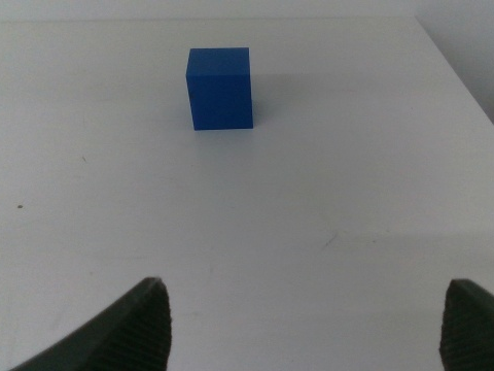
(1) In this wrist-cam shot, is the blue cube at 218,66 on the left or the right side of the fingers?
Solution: Left, no doubt.
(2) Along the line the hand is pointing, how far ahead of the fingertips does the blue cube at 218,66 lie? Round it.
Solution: Approximately 29 centimeters.
